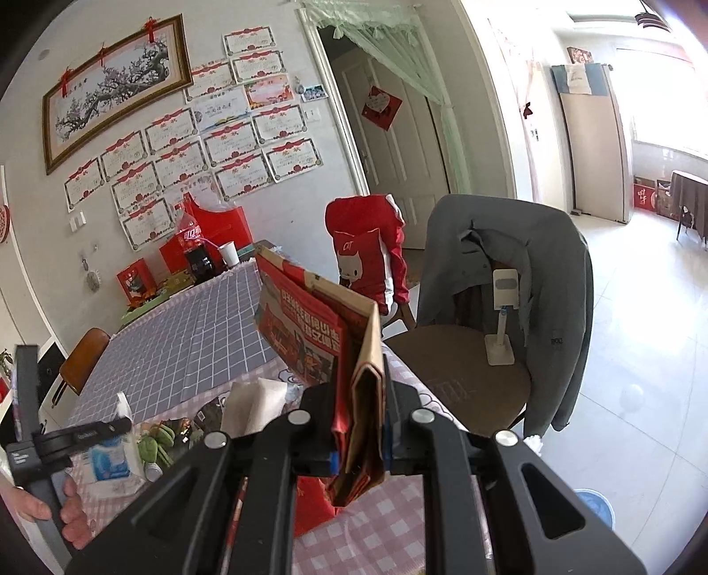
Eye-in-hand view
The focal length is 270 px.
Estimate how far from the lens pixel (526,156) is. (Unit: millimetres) Maybe 1559 millimetres.
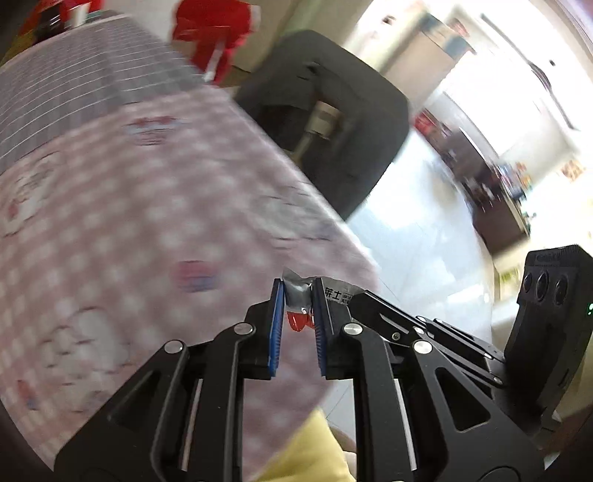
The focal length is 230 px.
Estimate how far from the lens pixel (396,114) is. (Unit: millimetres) Maybe 470 millimetres.
